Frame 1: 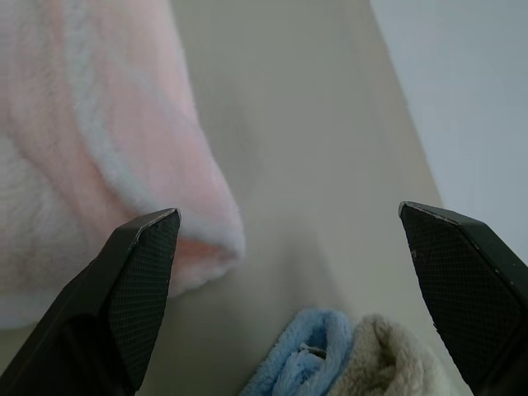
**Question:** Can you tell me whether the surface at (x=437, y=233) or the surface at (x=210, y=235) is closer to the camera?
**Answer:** The surface at (x=437, y=233).

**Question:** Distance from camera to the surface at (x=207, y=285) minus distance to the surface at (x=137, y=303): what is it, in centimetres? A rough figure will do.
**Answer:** 5 centimetres.

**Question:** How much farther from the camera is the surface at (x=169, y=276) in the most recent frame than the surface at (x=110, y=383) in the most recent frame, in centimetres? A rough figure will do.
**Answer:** 3 centimetres.

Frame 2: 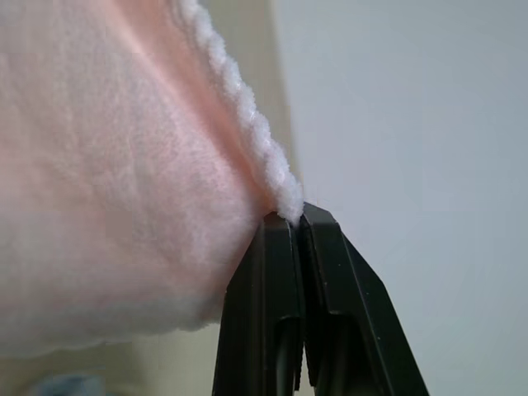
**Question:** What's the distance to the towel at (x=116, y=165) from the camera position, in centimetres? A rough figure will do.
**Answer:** 9 centimetres.

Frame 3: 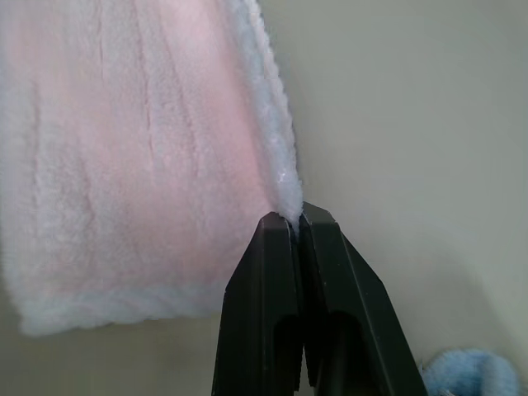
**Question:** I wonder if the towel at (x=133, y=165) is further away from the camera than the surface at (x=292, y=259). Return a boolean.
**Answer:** True

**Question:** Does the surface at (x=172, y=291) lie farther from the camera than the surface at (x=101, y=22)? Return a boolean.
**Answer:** False

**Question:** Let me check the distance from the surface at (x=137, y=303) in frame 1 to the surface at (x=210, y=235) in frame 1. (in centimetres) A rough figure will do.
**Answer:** 4 centimetres.

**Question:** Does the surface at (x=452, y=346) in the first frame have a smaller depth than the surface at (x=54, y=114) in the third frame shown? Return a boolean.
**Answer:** True

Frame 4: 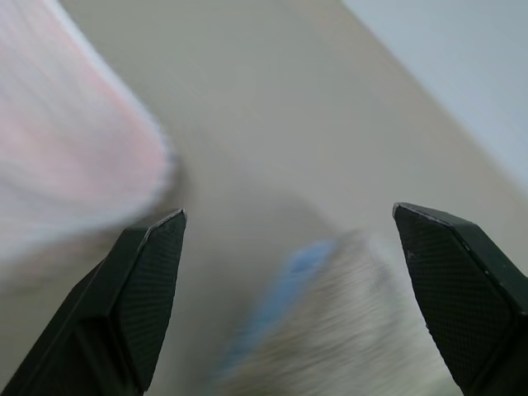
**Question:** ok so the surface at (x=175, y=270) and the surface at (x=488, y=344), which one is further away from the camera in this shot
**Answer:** The surface at (x=175, y=270).

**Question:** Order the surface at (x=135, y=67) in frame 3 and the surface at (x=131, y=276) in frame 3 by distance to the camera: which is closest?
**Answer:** The surface at (x=131, y=276) in frame 3.

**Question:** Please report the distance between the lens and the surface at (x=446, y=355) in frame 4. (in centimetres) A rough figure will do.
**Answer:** 8 centimetres.

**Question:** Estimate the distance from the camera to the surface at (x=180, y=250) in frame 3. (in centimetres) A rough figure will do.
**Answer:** 10 centimetres.

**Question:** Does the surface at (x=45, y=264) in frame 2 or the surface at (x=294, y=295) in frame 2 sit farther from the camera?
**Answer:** The surface at (x=45, y=264) in frame 2.

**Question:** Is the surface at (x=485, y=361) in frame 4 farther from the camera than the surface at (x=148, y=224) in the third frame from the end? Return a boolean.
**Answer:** False

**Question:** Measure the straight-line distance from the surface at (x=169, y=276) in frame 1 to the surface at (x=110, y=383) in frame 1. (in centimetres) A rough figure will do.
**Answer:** 3 centimetres.

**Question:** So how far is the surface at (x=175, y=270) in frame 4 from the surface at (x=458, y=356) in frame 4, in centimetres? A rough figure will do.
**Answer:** 7 centimetres.

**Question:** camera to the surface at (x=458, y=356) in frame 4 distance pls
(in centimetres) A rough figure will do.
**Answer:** 7 centimetres.

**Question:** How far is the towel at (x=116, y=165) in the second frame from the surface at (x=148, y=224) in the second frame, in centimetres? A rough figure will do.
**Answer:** 2 centimetres.

